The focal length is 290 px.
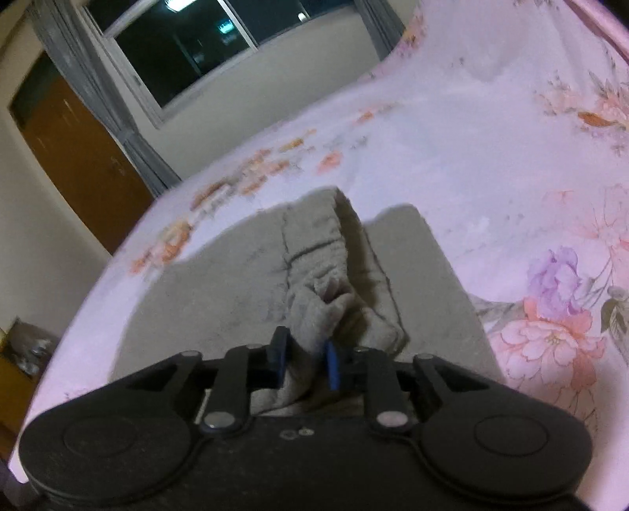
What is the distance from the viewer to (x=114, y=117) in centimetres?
147.6

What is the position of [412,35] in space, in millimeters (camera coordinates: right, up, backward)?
(322, 719, -646)

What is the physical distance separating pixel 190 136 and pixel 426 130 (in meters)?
1.867

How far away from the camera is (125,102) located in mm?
1548

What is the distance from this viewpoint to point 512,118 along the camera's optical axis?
283 mm

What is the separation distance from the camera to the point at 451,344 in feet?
0.444

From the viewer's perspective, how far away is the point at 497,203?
0.679 ft

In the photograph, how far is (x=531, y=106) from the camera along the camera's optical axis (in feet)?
0.929

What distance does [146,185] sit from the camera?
1910 millimetres

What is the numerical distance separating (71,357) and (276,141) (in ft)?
2.602

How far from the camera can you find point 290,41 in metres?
1.453

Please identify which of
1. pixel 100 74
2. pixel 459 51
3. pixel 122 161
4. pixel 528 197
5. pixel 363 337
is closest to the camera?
pixel 363 337

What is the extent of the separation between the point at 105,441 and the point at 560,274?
0.227m

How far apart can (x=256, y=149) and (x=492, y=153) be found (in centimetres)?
76.0

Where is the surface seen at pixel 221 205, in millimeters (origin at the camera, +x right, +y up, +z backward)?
(-176, 127, -568)

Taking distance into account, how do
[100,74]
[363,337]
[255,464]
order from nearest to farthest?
[255,464] → [363,337] → [100,74]

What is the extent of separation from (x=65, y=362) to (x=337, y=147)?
744mm

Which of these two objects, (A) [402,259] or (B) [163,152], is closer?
(A) [402,259]

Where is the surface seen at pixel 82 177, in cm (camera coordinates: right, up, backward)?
(-189.3, 76.1, -182.2)

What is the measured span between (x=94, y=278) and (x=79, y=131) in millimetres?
1304

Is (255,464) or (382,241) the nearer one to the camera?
(255,464)

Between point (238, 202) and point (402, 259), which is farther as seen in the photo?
point (238, 202)

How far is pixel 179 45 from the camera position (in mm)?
1424
